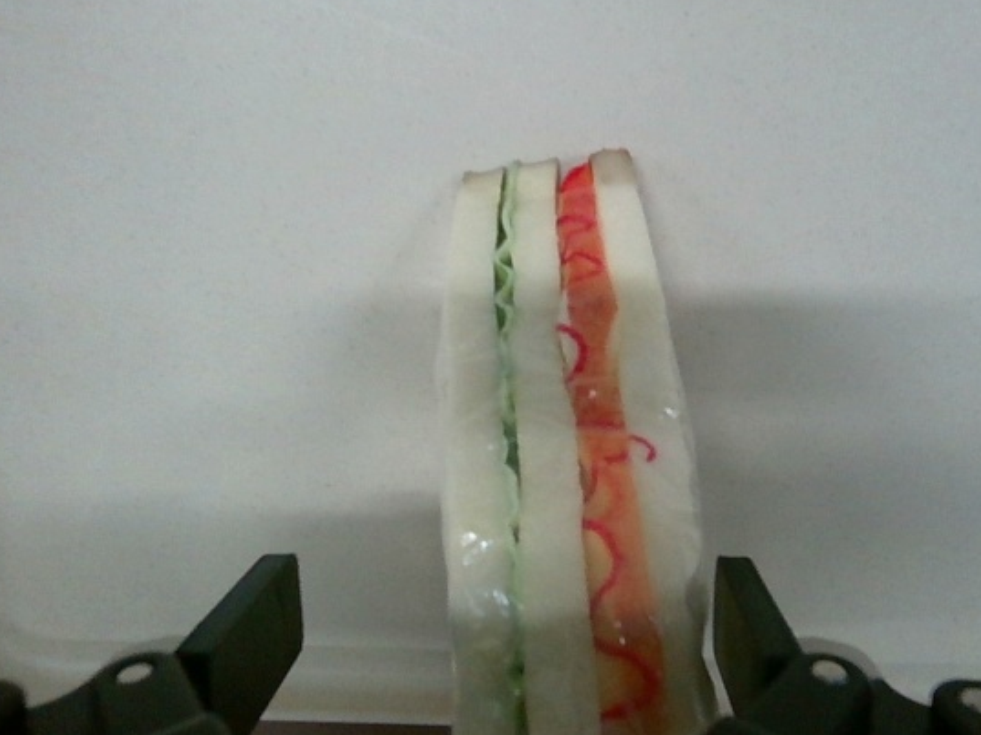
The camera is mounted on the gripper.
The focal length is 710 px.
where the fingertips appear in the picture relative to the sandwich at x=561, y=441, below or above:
Below.
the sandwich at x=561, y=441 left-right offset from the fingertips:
Right: 1.1 cm.
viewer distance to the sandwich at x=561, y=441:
14.4 cm.
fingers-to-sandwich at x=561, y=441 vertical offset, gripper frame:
Up: 3.5 cm.
